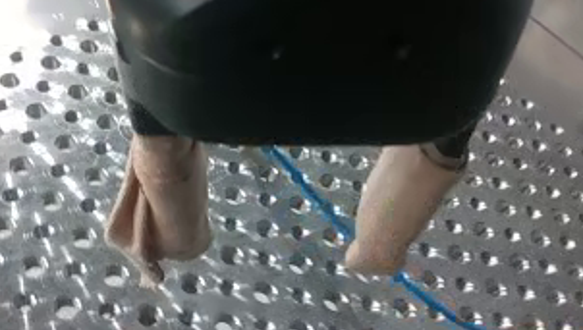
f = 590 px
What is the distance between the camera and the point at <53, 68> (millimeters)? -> 260
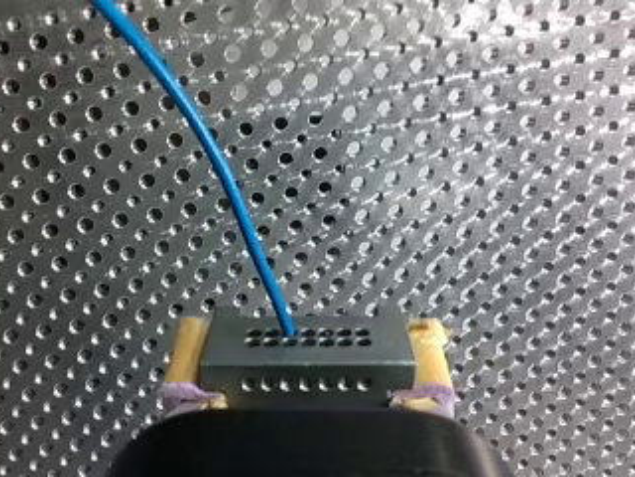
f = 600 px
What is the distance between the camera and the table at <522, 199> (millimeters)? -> 361
